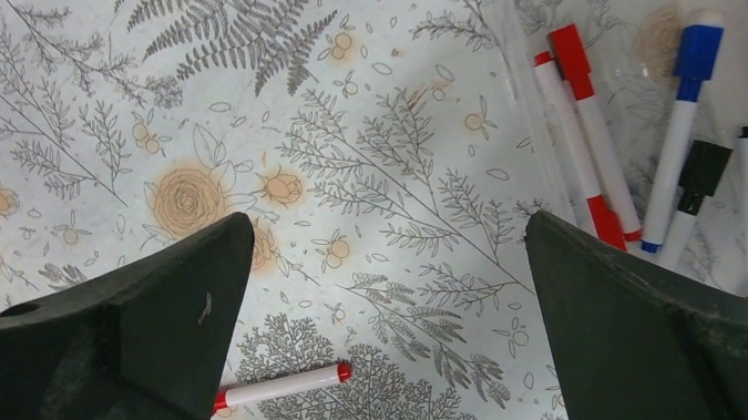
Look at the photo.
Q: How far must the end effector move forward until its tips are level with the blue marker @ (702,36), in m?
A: 0.09 m.
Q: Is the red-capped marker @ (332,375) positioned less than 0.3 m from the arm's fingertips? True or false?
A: True
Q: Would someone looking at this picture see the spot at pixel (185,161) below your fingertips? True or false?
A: False.
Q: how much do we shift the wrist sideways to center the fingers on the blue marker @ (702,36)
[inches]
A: About 5 in to the right, I think.
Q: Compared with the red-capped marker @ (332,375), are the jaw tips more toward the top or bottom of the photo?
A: The jaw tips are closer to the top edge than the red-capped marker @ (332,375).
